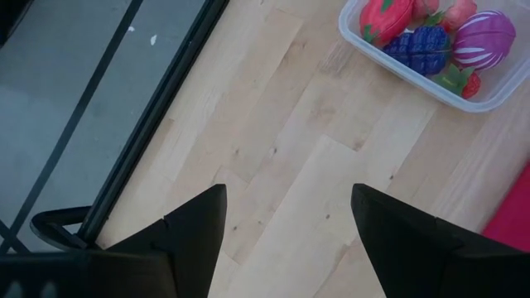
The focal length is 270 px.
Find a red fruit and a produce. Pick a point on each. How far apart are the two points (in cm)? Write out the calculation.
Red fruit: pixel (385, 17), depth: about 27.2 cm
Produce: pixel (484, 38), depth: about 24.7 cm
Difference in the image plane: about 8.8 cm
Depth difference = 27.2 - 24.7 = 2.5 cm
Distance = sqrt(difference in the image plane^2 + depth difference^2) = sqrt(8.8^2 + 2.5^2) = 9.1 cm
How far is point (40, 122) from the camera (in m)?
1.615
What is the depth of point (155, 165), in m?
0.382
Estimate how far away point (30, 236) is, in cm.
155.2
